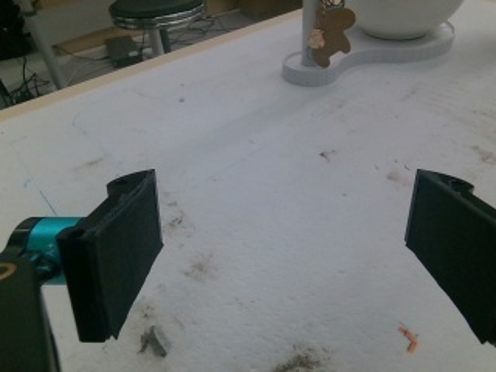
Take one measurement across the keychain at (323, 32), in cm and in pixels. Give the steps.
True span ≈ 3.1 cm
Edges: (312, 30), (344, 36)
Span in pixels = √((344 - 312)² + (36 - 30)²) = 33 px
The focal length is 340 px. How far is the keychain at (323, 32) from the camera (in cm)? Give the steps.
Depth = focal length · true span / span in pixels = 340 · 3.1 / 33 = 31.9 cm
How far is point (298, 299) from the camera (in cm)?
16.7
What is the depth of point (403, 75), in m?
0.351
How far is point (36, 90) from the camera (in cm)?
167.2
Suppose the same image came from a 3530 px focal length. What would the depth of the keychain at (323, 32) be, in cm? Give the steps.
Depth = focal length · true span / span in pixels = 3530 · 3.1 / 33 = 331.6 cm
